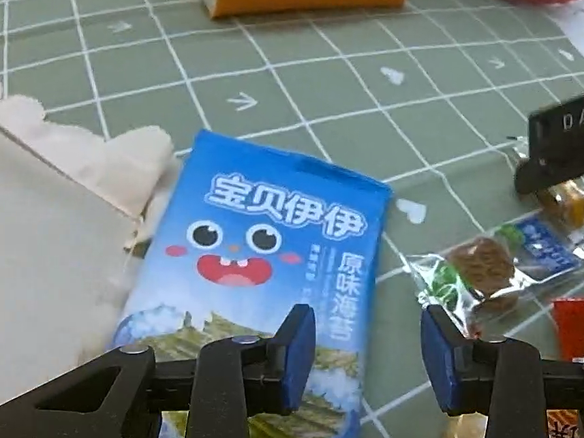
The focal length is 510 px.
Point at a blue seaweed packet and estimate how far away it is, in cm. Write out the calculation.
Pixel: (260, 231)
Edge pixels: (141, 270), (368, 327)
Apparent size = √((368 − 141)² + (327 − 270)²) = 234 px
Physical size ≈ 8.5 cm
Distance = focal length × physical size / apparent size = 510 × 8.5 / 234 = 18.5 cm
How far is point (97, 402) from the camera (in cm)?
7.7
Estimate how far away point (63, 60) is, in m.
0.248
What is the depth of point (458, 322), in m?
0.209
